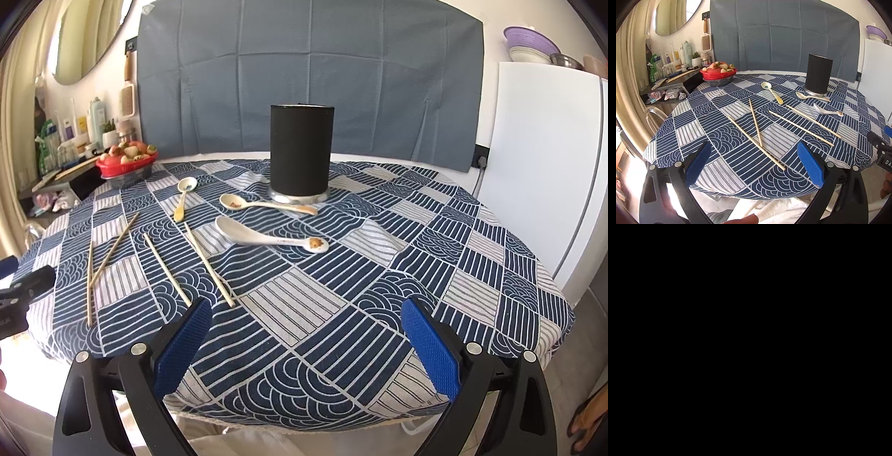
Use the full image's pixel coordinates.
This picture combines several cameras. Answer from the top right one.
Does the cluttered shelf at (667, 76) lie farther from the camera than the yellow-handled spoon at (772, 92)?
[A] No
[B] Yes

B

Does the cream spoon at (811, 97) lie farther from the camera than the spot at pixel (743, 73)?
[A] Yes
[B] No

B

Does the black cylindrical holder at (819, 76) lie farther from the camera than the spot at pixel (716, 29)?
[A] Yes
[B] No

B

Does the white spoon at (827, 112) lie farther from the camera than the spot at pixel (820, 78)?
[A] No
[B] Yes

A

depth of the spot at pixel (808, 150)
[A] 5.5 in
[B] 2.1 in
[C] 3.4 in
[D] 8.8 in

C

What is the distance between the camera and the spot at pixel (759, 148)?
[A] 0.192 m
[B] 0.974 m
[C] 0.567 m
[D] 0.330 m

A

